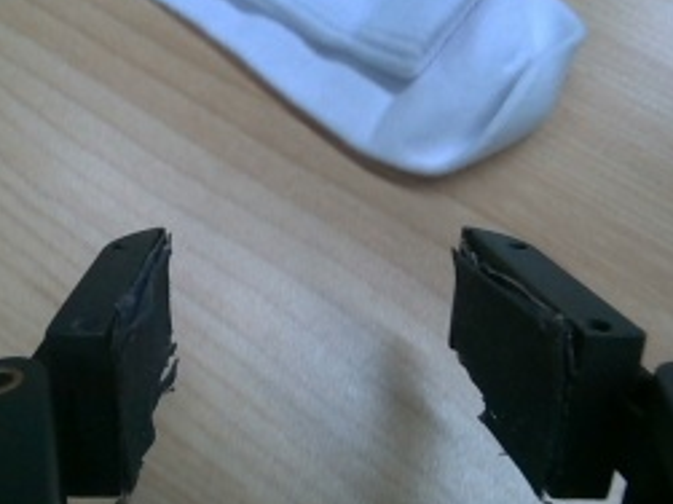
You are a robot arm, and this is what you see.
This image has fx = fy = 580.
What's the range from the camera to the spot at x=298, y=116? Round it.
6 in.

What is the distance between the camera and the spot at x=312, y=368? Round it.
5 in.

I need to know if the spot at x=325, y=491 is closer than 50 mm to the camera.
No.

